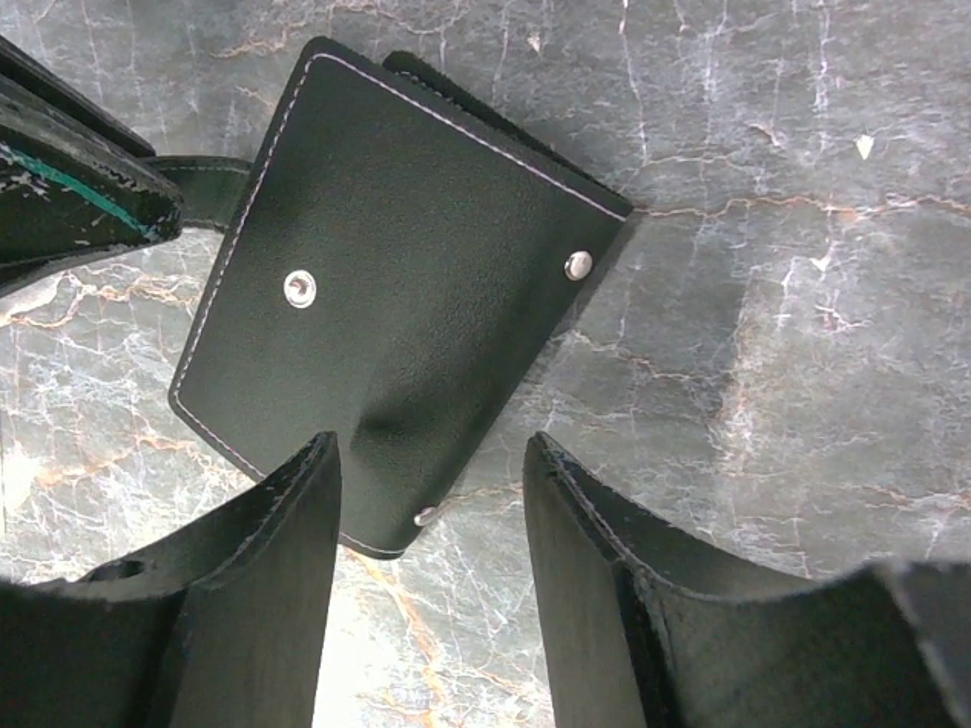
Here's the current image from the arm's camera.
Tell me how far into the scene the card holder sits, measured from the camera. (Unit: cm) Answer: about 14.7 centimeters
how wide is the card holder, more than 4.5 centimeters? Answer yes or no. Answer: yes
